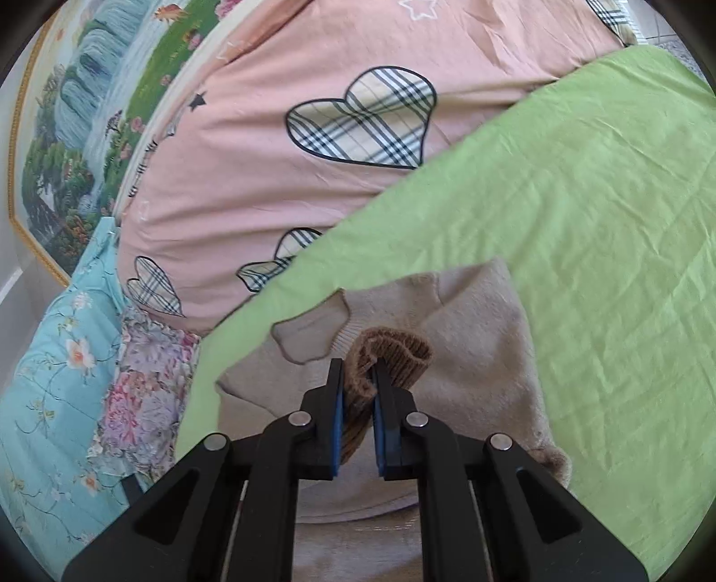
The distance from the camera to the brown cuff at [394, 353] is 0.11 metres.
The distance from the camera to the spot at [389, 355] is 0.11 metres.
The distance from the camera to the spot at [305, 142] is 0.34 metres.
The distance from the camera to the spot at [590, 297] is 0.15 metres.
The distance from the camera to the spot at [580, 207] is 0.19 metres.
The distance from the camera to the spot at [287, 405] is 0.32 metres.
